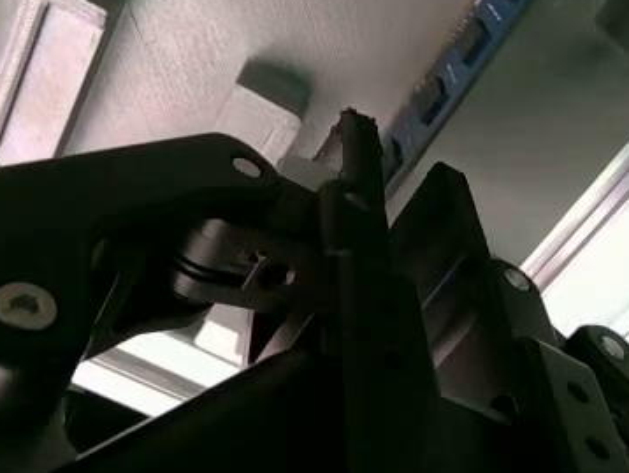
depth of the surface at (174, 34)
0.160 m.

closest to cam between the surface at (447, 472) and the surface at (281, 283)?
Looks like the surface at (447, 472).

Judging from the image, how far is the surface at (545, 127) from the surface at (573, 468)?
0.106 m or so.

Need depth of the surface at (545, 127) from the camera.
Maybe 0.167 m.

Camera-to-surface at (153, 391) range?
0.229 m.

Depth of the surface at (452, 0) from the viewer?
The surface at (452, 0) sits about 0.153 m away.

